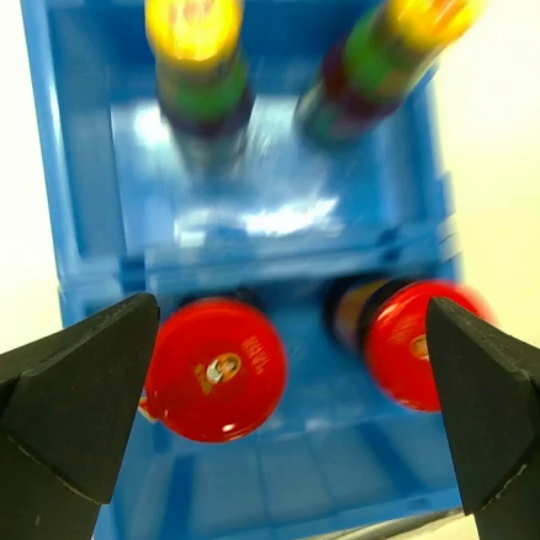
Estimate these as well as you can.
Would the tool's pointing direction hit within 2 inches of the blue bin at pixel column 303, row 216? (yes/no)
No.
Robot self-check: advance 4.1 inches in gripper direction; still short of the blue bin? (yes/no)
Yes.
